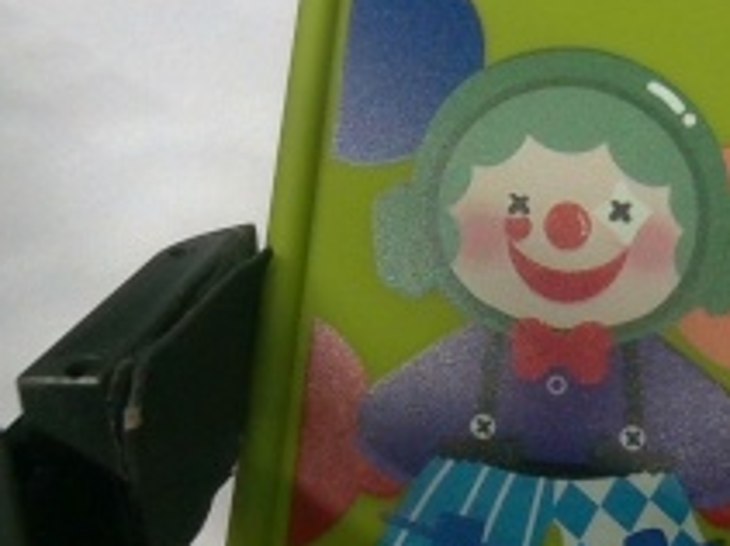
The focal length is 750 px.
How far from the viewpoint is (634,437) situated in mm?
78

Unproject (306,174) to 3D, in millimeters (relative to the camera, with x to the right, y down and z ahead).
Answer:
(-7, -12, 90)

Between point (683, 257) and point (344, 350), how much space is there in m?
0.040

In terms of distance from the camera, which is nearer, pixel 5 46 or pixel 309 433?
pixel 309 433

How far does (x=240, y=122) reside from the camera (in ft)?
0.835

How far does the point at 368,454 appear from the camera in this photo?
0.281 feet

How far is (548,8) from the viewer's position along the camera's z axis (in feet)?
0.285

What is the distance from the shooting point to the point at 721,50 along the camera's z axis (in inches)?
3.20

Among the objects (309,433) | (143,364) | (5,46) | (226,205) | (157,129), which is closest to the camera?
(143,364)

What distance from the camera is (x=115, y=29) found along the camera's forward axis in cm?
29.0

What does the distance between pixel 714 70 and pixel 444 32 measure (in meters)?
0.032

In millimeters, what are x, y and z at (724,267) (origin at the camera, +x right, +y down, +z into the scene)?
(40, 0, 78)

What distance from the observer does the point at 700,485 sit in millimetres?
76

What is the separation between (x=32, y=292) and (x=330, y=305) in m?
0.168

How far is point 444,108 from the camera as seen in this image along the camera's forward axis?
3.46 inches

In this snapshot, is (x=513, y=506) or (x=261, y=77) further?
(x=261, y=77)

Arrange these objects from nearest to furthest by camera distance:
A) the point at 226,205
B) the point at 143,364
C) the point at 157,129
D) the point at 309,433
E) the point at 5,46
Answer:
the point at 143,364, the point at 309,433, the point at 226,205, the point at 157,129, the point at 5,46

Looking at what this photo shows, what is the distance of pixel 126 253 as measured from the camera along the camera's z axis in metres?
0.233

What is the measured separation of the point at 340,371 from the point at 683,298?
0.129 ft

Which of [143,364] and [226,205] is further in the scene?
[226,205]

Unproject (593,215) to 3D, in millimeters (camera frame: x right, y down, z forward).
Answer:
(26, -6, 82)

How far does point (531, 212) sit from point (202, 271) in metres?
0.036
